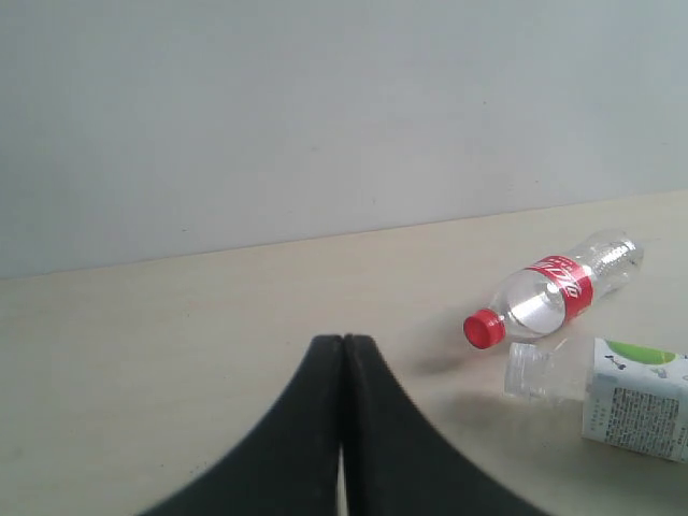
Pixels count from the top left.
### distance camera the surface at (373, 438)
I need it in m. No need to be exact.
0.08 m from the camera.

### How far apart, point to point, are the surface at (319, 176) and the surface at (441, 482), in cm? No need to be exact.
Close to 63 cm.

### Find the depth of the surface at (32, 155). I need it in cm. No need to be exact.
Around 60 cm.

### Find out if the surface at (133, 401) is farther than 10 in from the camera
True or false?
True

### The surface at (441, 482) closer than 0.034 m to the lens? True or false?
False

